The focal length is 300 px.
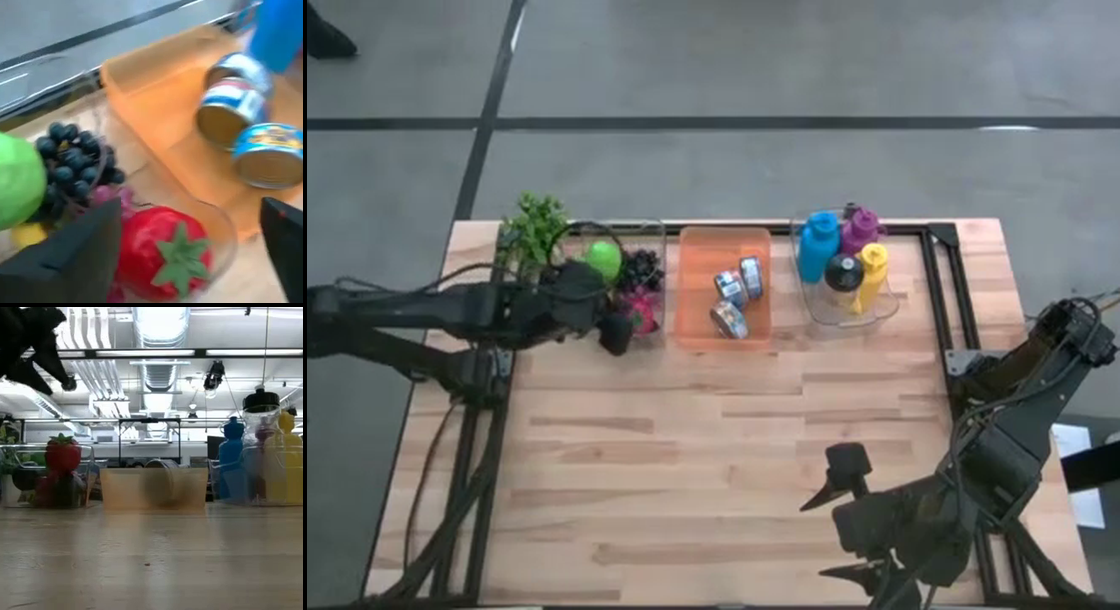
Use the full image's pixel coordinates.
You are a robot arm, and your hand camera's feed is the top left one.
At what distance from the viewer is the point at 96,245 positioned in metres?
0.077

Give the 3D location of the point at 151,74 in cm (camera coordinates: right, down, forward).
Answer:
(0.1, -11.0, 42.1)

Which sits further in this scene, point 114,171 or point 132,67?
point 132,67

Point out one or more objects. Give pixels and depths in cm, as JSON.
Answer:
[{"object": "red strawberry", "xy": [160, 249], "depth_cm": 18.8}]

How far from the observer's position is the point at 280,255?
90 mm

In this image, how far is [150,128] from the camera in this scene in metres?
0.385

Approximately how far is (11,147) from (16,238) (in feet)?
0.286

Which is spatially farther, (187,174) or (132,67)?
(132,67)

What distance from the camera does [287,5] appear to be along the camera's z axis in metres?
0.365

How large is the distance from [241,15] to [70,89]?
26.9cm

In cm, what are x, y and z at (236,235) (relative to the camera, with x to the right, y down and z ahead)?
(9.3, 9.2, 31.2)

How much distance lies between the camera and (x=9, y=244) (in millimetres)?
298

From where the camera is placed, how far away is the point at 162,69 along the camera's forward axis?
429 mm

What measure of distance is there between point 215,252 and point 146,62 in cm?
25.7

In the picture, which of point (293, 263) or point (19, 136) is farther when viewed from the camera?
point (19, 136)

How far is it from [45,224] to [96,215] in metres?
0.209

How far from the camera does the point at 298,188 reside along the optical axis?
0.350 meters

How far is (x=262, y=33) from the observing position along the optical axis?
414 mm
